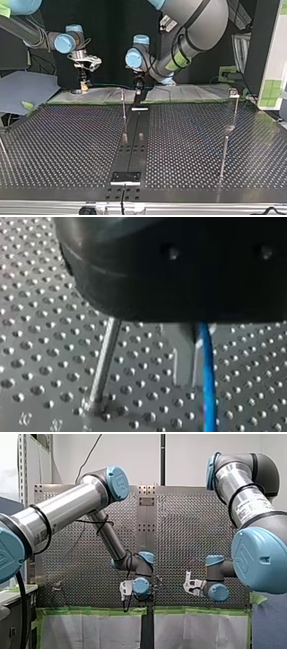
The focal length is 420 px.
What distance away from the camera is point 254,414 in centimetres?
32.2

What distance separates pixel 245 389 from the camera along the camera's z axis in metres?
0.34

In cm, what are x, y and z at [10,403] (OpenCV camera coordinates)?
(-8.7, 5.2, 27.7)

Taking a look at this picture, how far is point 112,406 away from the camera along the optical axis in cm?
29.5

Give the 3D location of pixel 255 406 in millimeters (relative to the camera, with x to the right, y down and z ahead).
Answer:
(90, 65, 330)

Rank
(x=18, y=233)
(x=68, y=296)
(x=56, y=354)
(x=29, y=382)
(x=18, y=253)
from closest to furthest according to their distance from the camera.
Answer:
(x=29, y=382) < (x=56, y=354) < (x=68, y=296) < (x=18, y=253) < (x=18, y=233)

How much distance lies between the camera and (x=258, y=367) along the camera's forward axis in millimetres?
369

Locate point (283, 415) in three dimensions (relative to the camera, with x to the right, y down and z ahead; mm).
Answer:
(112, 73, 329)

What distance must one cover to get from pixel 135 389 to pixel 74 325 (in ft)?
0.26

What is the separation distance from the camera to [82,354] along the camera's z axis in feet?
1.07

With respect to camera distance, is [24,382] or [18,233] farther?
[18,233]

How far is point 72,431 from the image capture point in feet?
0.89

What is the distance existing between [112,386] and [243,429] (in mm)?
103

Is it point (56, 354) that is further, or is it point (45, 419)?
point (56, 354)

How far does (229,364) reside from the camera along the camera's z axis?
0.36 m

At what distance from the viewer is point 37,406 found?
11.02 inches

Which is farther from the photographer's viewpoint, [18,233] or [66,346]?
[18,233]

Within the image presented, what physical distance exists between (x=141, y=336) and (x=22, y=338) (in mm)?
97

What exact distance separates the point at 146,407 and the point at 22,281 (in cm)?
16.6

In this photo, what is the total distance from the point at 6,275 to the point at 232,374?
0.22 meters

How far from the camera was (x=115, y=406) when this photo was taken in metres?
0.30

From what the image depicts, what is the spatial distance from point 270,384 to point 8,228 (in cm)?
30.0

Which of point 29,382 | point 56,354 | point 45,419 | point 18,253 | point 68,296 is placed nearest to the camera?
point 45,419
